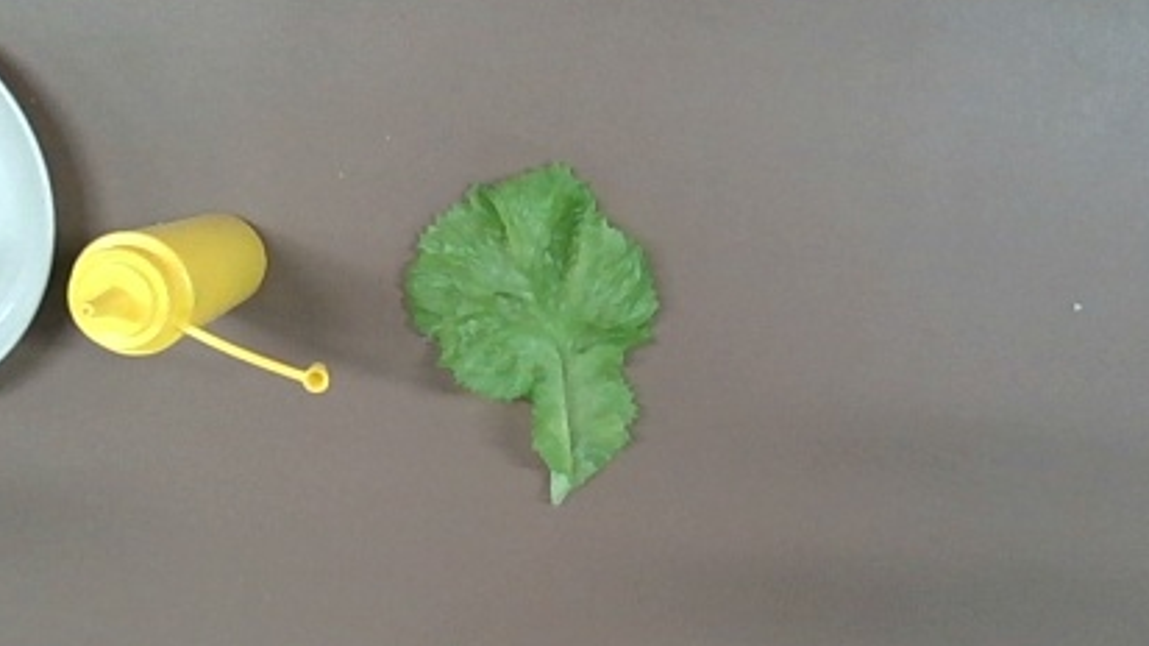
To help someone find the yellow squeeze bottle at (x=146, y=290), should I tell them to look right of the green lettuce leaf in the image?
no

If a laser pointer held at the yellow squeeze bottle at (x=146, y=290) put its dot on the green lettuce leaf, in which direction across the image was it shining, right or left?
right

